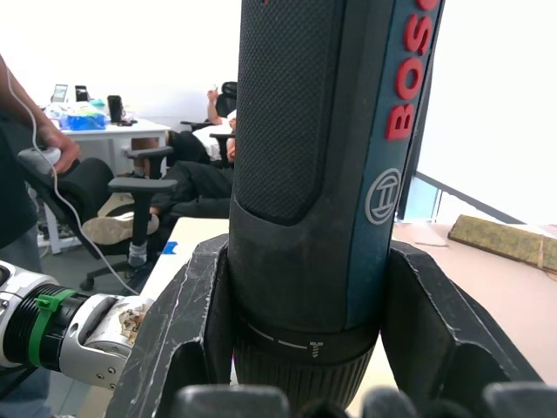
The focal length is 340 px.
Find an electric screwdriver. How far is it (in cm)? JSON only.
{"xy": [324, 137], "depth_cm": 5.7}
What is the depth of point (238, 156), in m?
0.07
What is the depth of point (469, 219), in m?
0.61
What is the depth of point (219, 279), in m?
0.07
